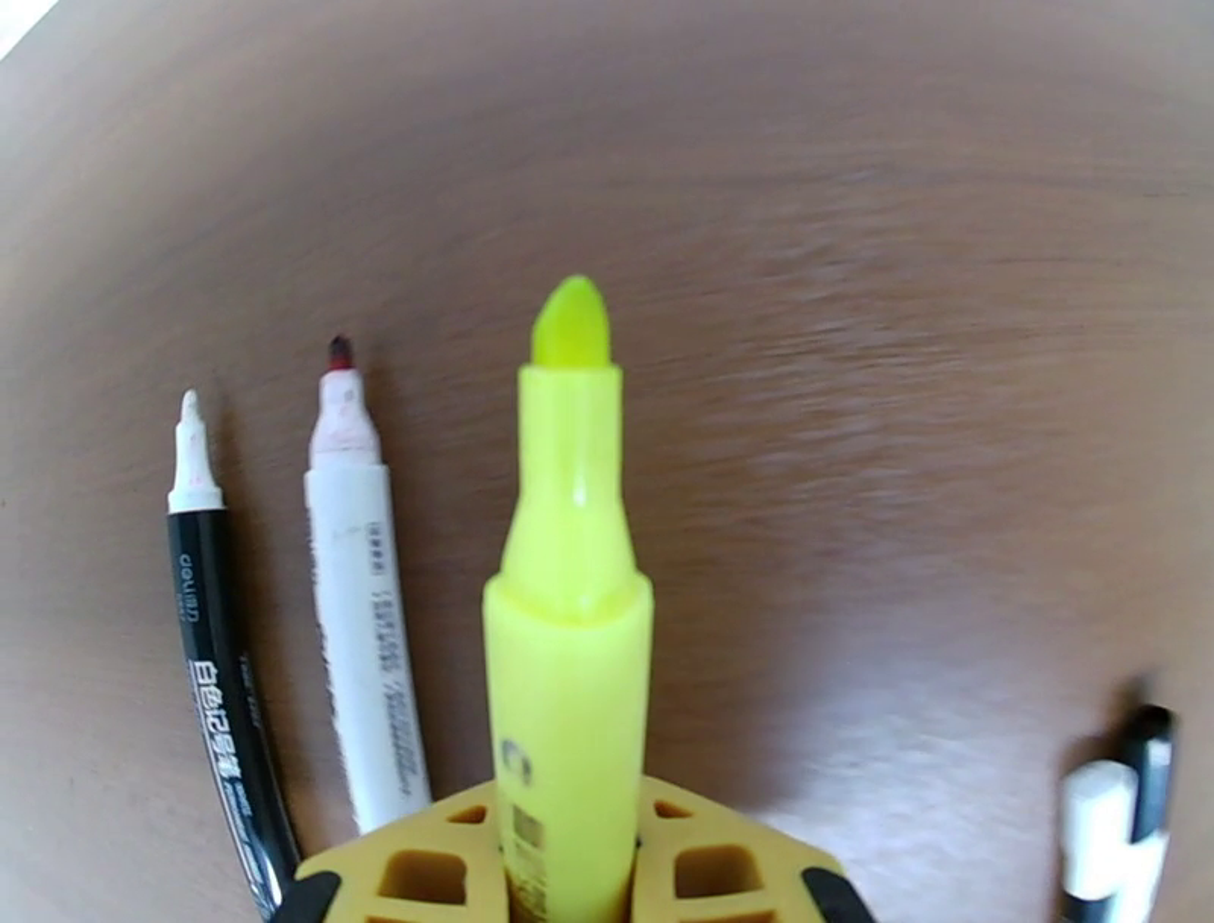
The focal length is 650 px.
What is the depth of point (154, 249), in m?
0.135
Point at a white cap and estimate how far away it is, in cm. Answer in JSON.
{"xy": [196, 492], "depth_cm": 11.6}
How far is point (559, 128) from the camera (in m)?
0.116
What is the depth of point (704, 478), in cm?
11.0
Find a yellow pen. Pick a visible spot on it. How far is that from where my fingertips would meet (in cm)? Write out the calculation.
Where the fingertips would meet: pixel (593, 794), depth ≈ 9.0 cm
Yellow pen: pixel (571, 600), depth ≈ 5.0 cm
Forward = object depth - fingertip depth = 5.0 - 9.0 = -4.0 cm
Right of the fingertips ≈ -0.3 cm
Down from the fingertips ≈ -3.9 cm
Total distance = √(forward² + right² + down²) = √((-4.0)² + (-0.3)² + (-3.9)²) = 5.6 cm
